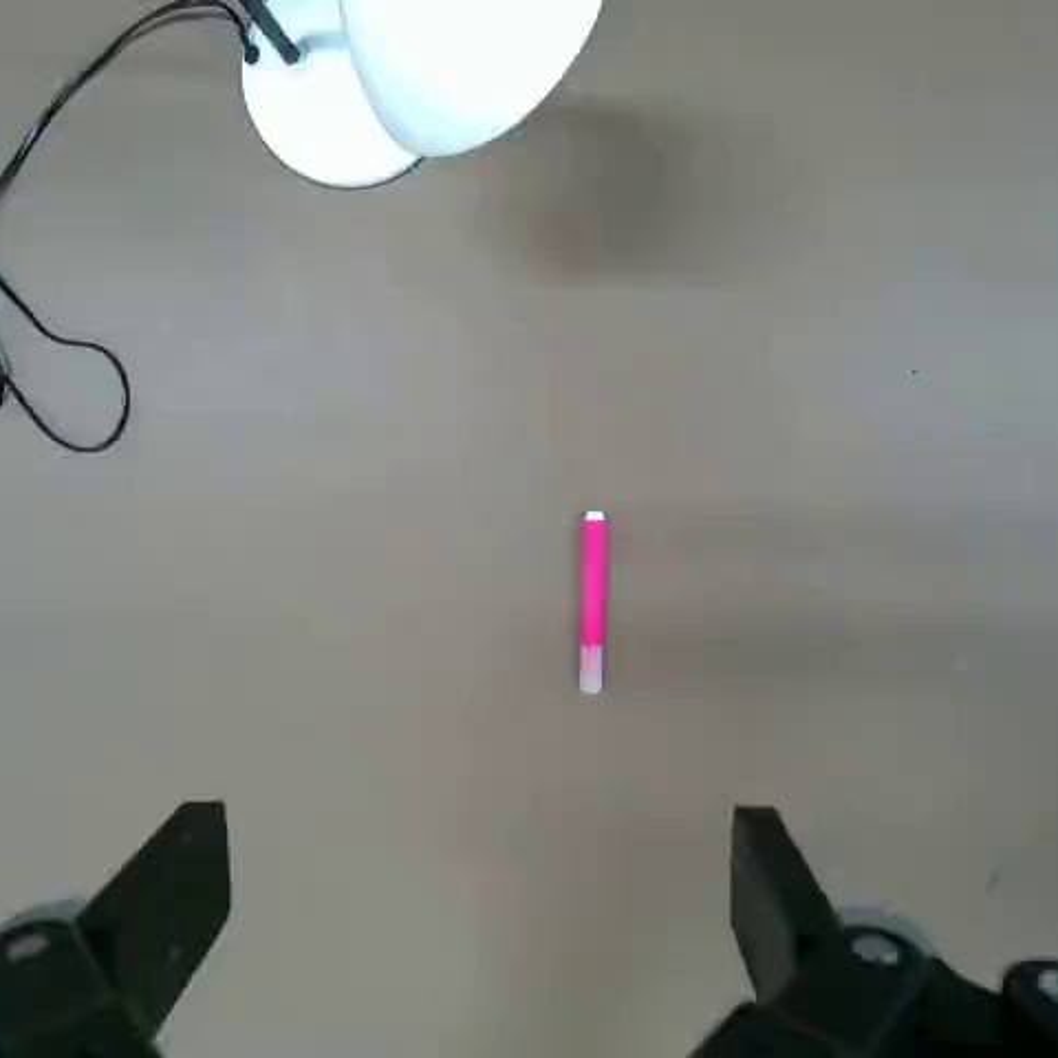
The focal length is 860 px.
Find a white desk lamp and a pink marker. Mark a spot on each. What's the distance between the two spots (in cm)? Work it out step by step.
White desk lamp: at (406, 91), depth ≈ 32.6 cm
Pink marker: at (594, 600), depth ≈ 61.8 cm
Difference in the image plane ≈ 23.5 cm
Depth difference = 61.8 - 32.6 = 29.2 cm
Total distance = √(difference in the image plane² + depth difference²) = √(23.5² + 29.2²) = 37.5 cm
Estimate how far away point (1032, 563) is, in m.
0.627
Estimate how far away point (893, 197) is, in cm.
59.4
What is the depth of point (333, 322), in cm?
59.8
